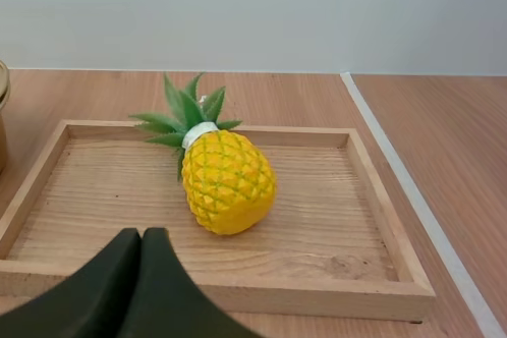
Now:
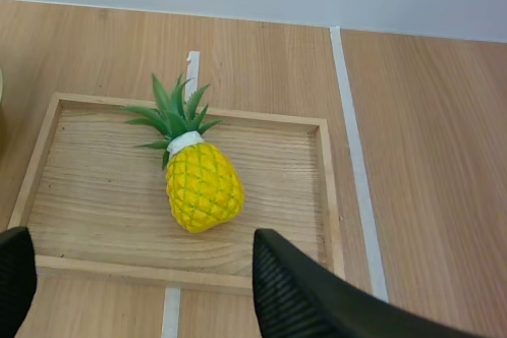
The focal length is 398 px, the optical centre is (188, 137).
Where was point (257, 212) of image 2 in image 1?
[294, 219]
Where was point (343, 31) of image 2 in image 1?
[354, 75]
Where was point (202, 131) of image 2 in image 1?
[220, 130]
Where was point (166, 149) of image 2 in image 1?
[181, 146]
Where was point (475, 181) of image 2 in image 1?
out of view
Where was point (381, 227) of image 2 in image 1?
[452, 233]
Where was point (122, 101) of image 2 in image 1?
[133, 123]
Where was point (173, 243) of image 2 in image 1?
[194, 254]
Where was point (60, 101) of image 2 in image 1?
[67, 126]
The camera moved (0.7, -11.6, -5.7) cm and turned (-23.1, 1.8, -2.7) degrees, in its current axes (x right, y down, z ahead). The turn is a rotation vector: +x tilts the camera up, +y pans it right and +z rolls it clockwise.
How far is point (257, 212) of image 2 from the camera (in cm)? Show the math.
Match in image 1: (294, 219)
Lens distortion: small
Corrected for the turn = (294, 219) rotated by (23.1, -1.8, 2.7) degrees = (280, 61)
Parallax in y = 61 - 212 = -151 px
Pixels from centre = 61 - 137 = -76 px
Depth = (focal length * move down - pixels from centre * move ahead) / parallax = (398 * (-11.6) - (-76) * (-5.7)) / (-151) = (-4616.8 - 433.2) / (-151) = -5050 / (-151) = 33.4 cm
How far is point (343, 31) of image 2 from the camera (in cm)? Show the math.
Match in image 1: (354, 75)
Lens distortion: small
Corrected for the turn = (354, 75) rotated by (23.1, -1.8, 2.7) degrees = (371, -99)
Parallax in y = -99 - 31 = -130 px
Pixels from centre = -99 - 137 = -236 px
Depth = (focal length * move down - pixels from centre * move ahead) / parallax = (398 * (-11.6) - (-236) * (-5.7)) / (-130) = (-4616.8 - 1345.2) / (-130) = -5962 / (-130) = 45.9 cm
